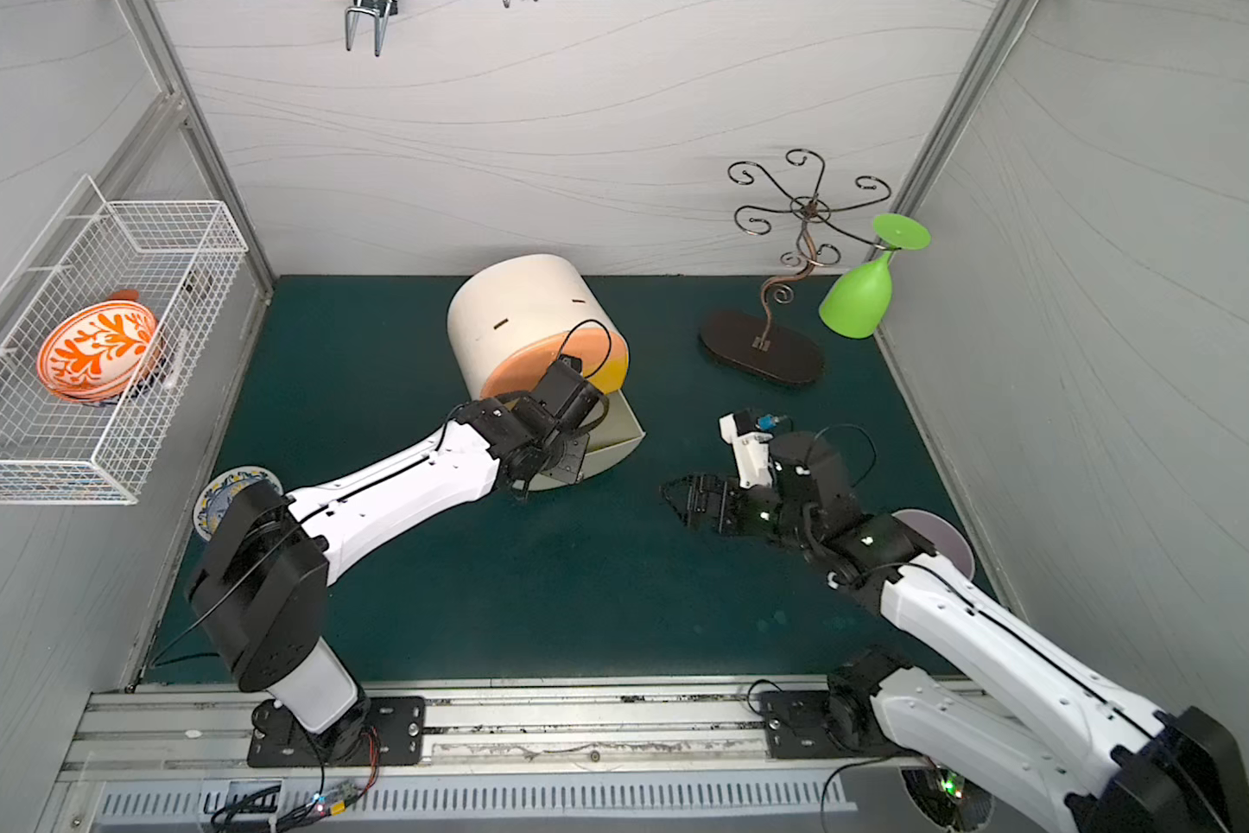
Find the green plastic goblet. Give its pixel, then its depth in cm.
(852, 307), 89.4 cm
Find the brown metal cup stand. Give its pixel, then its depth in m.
(764, 348), 1.114 m
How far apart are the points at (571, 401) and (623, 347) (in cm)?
26.6
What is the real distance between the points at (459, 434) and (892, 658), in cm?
52.6
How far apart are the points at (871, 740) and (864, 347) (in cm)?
64.8
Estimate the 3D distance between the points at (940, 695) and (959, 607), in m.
0.156
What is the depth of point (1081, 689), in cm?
45.1
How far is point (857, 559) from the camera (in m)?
0.580
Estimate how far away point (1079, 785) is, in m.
0.445
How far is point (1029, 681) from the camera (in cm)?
46.6
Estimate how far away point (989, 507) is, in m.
0.955
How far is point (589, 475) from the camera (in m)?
0.930
